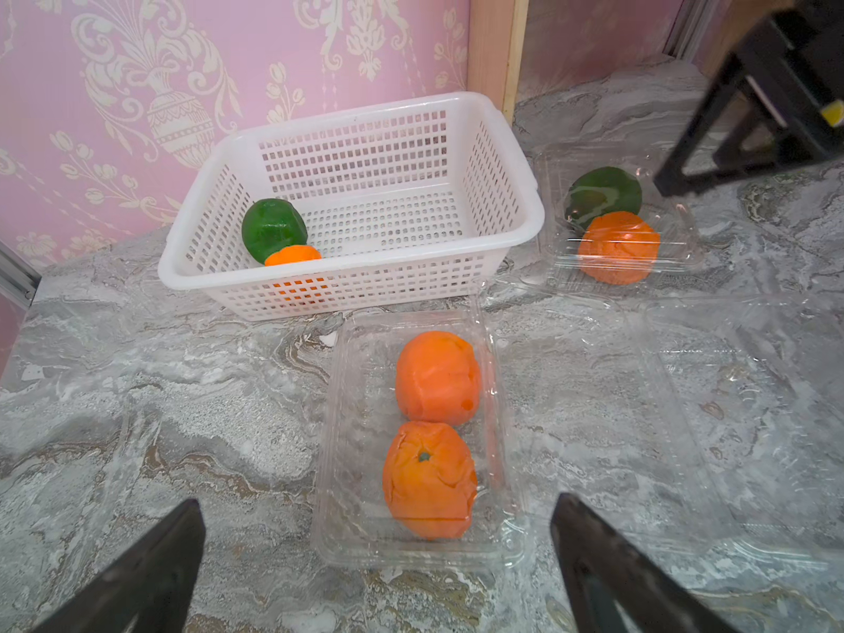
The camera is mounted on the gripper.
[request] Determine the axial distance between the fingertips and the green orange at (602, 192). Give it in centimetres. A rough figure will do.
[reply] 33
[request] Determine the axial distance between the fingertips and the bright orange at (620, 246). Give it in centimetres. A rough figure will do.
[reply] 26
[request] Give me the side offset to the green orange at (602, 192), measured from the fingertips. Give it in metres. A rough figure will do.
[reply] 0.24 to the right
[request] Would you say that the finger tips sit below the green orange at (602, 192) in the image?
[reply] Yes
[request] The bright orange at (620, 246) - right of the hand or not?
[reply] Yes
